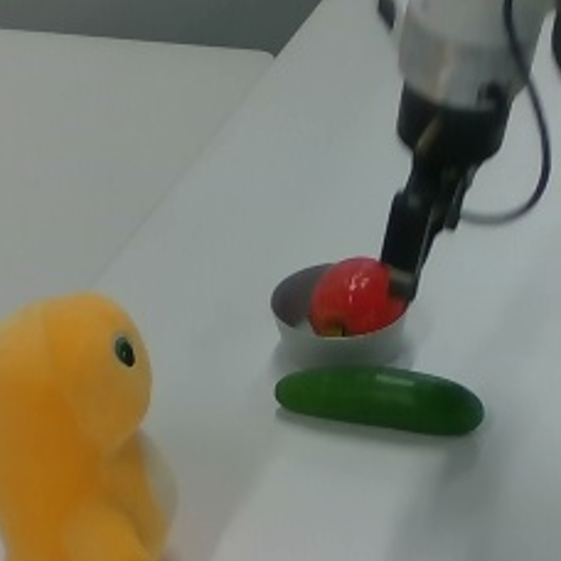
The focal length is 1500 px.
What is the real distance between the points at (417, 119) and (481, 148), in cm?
4.8
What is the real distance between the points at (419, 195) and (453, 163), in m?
0.031
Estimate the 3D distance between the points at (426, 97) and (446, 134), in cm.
2.8
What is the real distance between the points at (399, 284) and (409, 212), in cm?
7.6
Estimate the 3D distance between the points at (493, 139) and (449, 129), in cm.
3.6
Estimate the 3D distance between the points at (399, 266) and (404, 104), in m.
0.111
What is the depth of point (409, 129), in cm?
101.5
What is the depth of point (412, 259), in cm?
103.4
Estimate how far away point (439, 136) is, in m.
1.002
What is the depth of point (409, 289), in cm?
108.5
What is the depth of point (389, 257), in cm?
104.4
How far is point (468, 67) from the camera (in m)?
0.952
